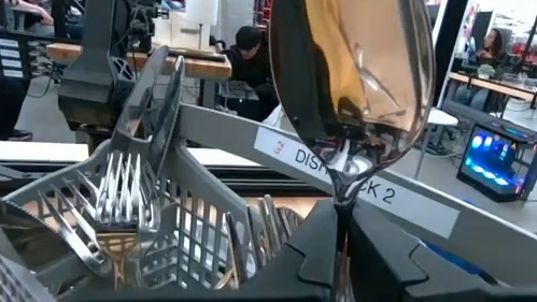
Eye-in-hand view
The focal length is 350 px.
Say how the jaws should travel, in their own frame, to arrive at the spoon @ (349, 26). right by 0 millimeters, up by 56 millimeters and back by 3 millimeters
